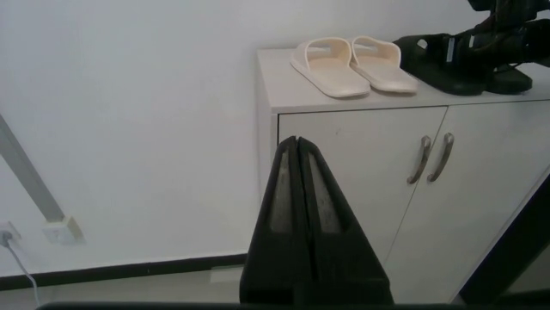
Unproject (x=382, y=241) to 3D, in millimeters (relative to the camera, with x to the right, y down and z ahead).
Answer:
(247, 187, 622)

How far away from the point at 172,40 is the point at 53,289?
981 mm

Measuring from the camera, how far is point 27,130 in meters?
0.665

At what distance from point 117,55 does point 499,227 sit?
37.38 inches

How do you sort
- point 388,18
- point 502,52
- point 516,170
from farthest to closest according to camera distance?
1. point 388,18
2. point 516,170
3. point 502,52

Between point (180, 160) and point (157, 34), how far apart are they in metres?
0.327

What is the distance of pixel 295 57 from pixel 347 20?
23.1 centimetres

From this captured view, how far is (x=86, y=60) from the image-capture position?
0.598 metres

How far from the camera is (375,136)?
43.4 centimetres

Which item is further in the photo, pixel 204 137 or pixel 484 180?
pixel 204 137

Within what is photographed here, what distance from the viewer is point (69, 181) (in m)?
0.759

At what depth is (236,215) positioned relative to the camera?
92.5cm

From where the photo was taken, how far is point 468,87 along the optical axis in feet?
1.388

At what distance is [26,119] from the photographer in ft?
2.133

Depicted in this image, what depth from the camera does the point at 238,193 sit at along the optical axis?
867 mm

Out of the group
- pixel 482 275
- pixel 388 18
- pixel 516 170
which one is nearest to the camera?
pixel 516 170

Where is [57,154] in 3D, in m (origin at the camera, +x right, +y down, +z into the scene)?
(-0.556, -0.009, 0.710)

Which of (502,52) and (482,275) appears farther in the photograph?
(482,275)

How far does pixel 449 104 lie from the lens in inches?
16.62

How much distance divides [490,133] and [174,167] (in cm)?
72.3

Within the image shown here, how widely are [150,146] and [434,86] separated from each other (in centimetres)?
65.9

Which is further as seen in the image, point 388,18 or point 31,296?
point 31,296

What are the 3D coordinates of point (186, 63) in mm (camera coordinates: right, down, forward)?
(-196, -215, 631)
